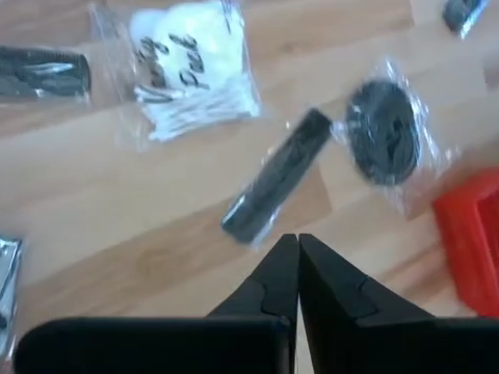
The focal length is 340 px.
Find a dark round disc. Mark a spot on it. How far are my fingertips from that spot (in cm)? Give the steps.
Where the fingertips would meet: at (302, 249), depth ≈ 11.0 cm
Dark round disc: at (384, 135), depth ≈ 30.5 cm
Forward = object depth - fingertip depth = 30.5 - 11.0 = 19.5 cm
Right of the fingertips ≈ 9.2 cm
Down from the fingertips ≈ -6.9 cm
Straight-line distance = sqrt(forward^2 + right^2 + down^2) = sqrt(19.5^2 + 9.2^2 + (-6.9)^2) = 22.6 cm
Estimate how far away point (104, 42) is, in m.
0.219
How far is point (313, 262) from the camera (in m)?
0.083
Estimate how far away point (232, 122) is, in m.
0.257
